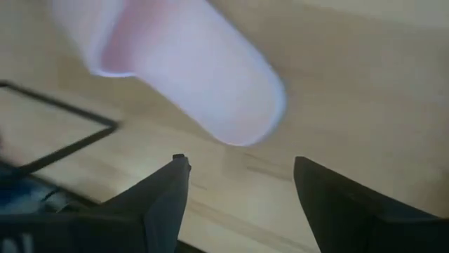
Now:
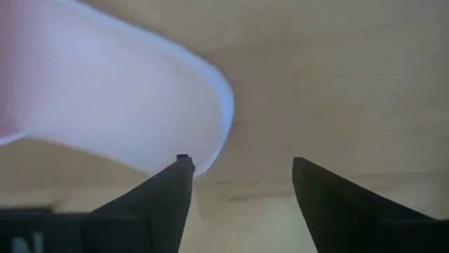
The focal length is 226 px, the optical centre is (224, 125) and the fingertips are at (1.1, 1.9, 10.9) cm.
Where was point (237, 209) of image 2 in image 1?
[250, 180]
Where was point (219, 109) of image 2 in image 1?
[271, 109]
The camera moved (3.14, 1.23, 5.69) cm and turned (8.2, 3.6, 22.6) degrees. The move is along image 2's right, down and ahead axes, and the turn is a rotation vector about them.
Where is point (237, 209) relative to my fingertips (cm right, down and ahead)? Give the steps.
Match in image 1: (250, 180)
Lens distortion: small
With the camera's turn undone = (250, 180) rotated by (-8.2, -3.6, -22.6) degrees = (263, 202)
Disparity in x = 263 - 237 = 26 px
Pixels from centre = 263 - 224 = 39 px
Depth = (focal length · move right - pixels from centre · move ahead) / disparity = (226 · 3.14 - 39 · 5.69) / 26 = (709.64 - 221.91) / 26 = 487.73 / 26 = 18.8 cm
Right of the camera = (x - centre x) · depth / focal length = (237 - 224) · 18.8 / 226 = 1.1 cm
Down from the camera = (y - centre y) · depth / focal length = (209 - 125) · 18.8 / 226 = 7.0 cm
From the fingertips = (right, down, depth) - fingertips = (1.1, 7.0, 18.8) - (1.1, 1.9, 10.9) = (0.0, 5.1, 7.9) cm
Between the fingers? no
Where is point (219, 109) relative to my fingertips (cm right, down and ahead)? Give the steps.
Match in image 1: (271, 109)
Lens distortion: small
With the camera's turn undone = (271, 109) rotated by (-8.2, -3.6, -22.6) degrees = (253, 127)
Disparity in x = 253 - 219 = 34 px
Pixels from centre = 253 - 224 = 29 px
Depth = (focal length · move right - pixels from centre · move ahead) / disparity = (226 · 3.14 - 29 · 5.69) / 34 = (709.64 - 165.01) / 34 = 544.63 / 34 = 16.0 cm
Right of the camera = (x - centre x) · depth / focal length = (219 - 224) · 16.0 / 226 = -0.4 cm
Down from the camera = (y - centre y) · depth / focal length = (109 - 125) · 16.0 / 226 = -1.1 cm
From the fingertips = (right, down, depth) - fingertips = (-0.4, -1.1, 16.0) - (1.1, 1.9, 10.9) = (-1.5, -3.0, 5.1) cm
Between the fingers? no
